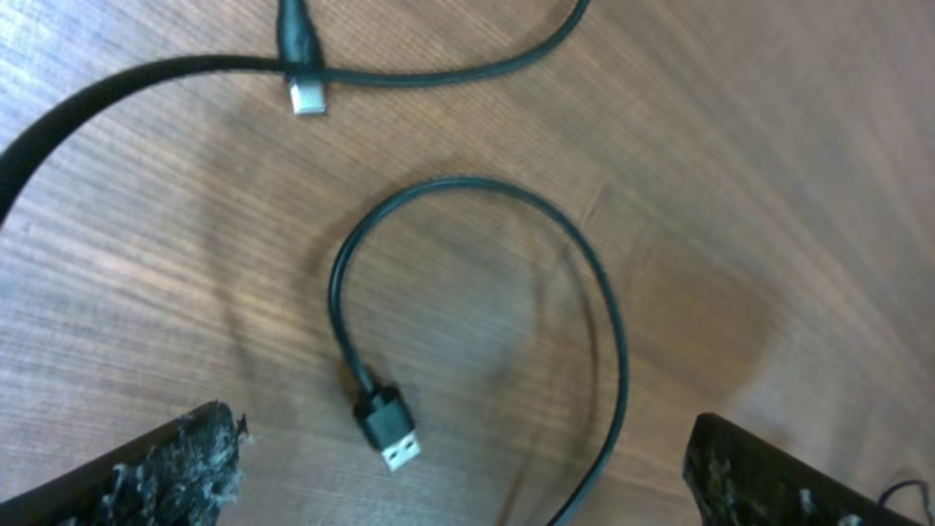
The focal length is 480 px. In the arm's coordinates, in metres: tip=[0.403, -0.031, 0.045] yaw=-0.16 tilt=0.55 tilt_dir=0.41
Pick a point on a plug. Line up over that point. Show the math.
Plug: pixel (382, 411)
Where the gripper would land: (378, 344)
Gap right in the picture ≈ -0.002 m
Gap up in the picture ≈ -0.019 m
Picture right, in the arm's axes = (cos(yaw), sin(yaw)) = (cos(-0.16), sin(-0.16)) = (0.987, -0.159)
Picture up, in the arm's axes = (-sin(yaw), cos(yaw)) = (0.159, 0.987)
Move = gap right × picture right + gap up × picture up = -0.002 × (0.987, -0.159) + (-0.019) × (0.159, 0.987) = (-0.005, -0.018) m
New position = tip + move = (0.403, -0.031) + (-0.005, -0.018) = (0.398, -0.049) m
Length of the move = √((-0.005)² + (-0.018)²) = 0.019 m
Already lined up (within 0.02 m)? 0.019 < 0.02, so yes
